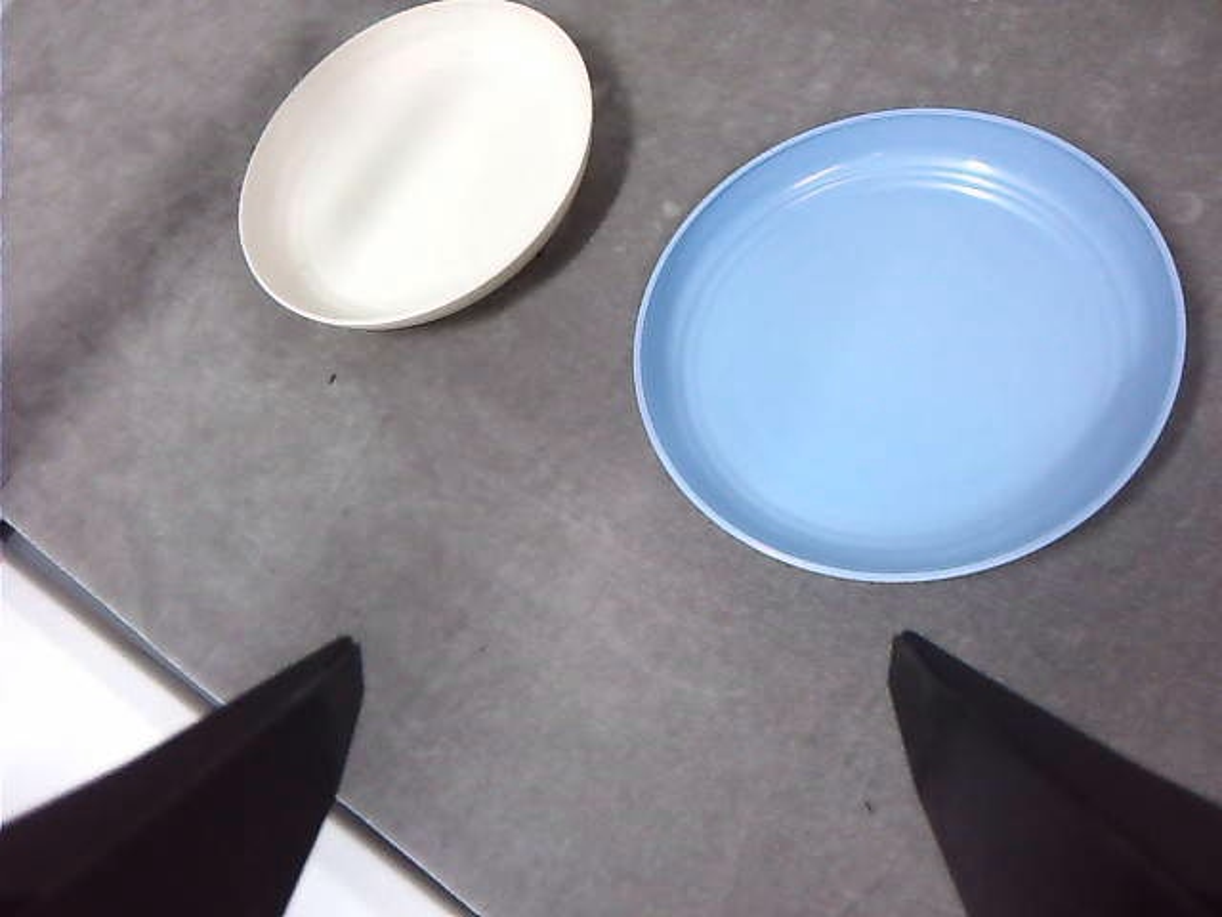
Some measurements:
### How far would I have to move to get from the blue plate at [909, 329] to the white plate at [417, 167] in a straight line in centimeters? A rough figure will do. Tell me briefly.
Roughly 28 centimetres.

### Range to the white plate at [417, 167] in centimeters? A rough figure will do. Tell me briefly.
Around 47 centimetres.

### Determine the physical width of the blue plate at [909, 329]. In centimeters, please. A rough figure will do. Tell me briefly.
The blue plate at [909, 329]: about 20 centimetres.

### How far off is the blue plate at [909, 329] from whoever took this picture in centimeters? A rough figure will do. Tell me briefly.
Roughly 35 centimetres.

